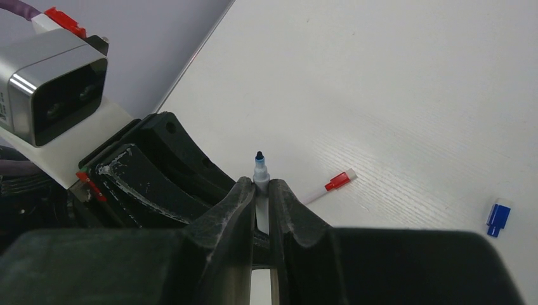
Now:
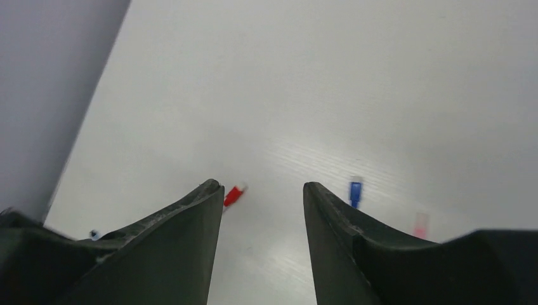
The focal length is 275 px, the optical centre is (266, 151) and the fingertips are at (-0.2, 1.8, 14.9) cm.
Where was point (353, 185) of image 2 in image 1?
[499, 208]
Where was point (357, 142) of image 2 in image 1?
[514, 161]
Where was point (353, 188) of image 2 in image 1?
[499, 212]
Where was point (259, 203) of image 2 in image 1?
[366, 197]
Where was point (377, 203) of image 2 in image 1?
[522, 234]
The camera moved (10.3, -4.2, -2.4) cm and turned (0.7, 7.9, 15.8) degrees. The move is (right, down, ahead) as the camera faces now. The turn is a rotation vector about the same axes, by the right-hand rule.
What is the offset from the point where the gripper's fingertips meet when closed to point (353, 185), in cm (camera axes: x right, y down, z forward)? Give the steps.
Match in image 1: (499, 208)
Lens distortion: small
Without the rotation = (499, 208) rotated by (-0.7, -7.9, -15.8) degrees = (447, 151)
Shift in x = 447 - 353 = 94 px
Pixels from centre = 447 - 266 = 181 px
Depth = (focal length * move right - pixels from centre * move ahead) / shift = (275 * 10.3 - 181 * (-2.4)) / 94 = (2832.5 - (-434.4)) / 94 = 3266.9 / 94 = 34.8 cm
Right of the camera = (x - centre x) * depth / focal length = (353 - 266) * 34.8 / 275 = 11.0 cm
Down from the camera = (y - centre y) * depth / focal length = (185 - 151) * 34.8 / 275 = 4.3 cm
Offset = (right, down, depth) - fingertips = (11.0, 4.3, 34.8) - (-0.2, 1.8, 14.9) = (11.2, 2.5, 19.9) cm
Between the fingers? no
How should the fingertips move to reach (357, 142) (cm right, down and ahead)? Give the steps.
Match in image 1: (514, 161)
Lens distortion: small
Without the rotation = (514, 161) rotated by (-0.7, -7.9, -15.8) degrees = (447, 107)
Shift in x = 447 - 357 = 90 px
Pixels from centre = 447 - 266 = 181 px
Depth = (focal length * move right - pixels from centre * move ahead) / shift = (275 * 10.3 - 181 * (-2.4)) / 90 = (2832.5 - (-434.4)) / 90 = 3266.9 / 90 = 36.3 cm
Right of the camera = (x - centre x) * depth / focal length = (357 - 266) * 36.3 / 275 = 12.0 cm
Down from the camera = (y - centre y) * depth / focal length = (142 - 151) * 36.3 / 275 = -1.2 cm
Offset = (right, down, depth) - fingertips = (12.0, -1.2, 36.3) - (-0.2, 1.8, 14.9) = (12.2, -3.0, 21.4) cm
Between the fingers? no
